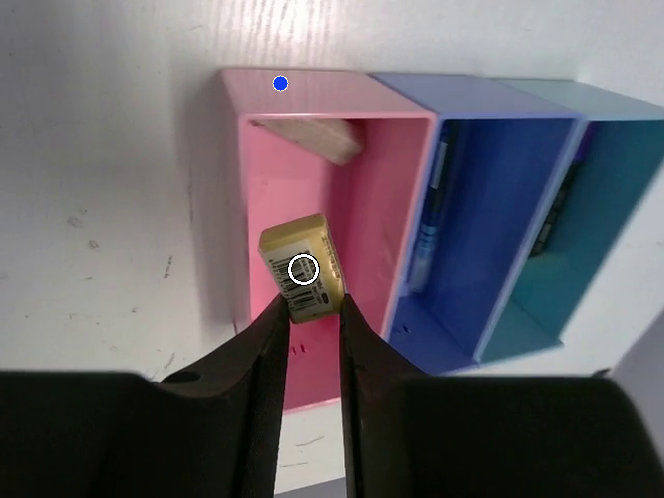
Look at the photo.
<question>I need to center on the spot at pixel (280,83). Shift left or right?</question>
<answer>Left.</answer>
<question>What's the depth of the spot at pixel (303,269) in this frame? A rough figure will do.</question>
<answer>Approximately 0.13 m.</answer>
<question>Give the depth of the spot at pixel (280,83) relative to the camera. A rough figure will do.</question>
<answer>Approximately 0.17 m.</answer>
